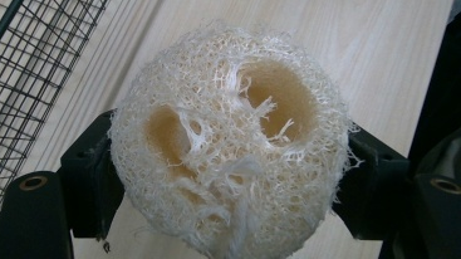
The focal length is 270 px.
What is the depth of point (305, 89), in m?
0.07
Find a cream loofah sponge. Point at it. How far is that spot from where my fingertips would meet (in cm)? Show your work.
Where the fingertips would meet: pixel (218, 126), depth ≈ 11.4 cm
Cream loofah sponge: pixel (230, 146), depth ≈ 6.6 cm
Forward = object depth − fingertip depth = 6.6 − 11.4 = -4.8 cm
Right of the fingertips ≈ -0.1 cm
Down from the fingertips ≈ 0.2 cm
Total distance = √(forward² + right² + down²) = √((-4.8)² + (-0.1)² + 0.2²) = 4.8 cm
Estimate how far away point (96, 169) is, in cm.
7.0
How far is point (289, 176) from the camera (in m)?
0.06
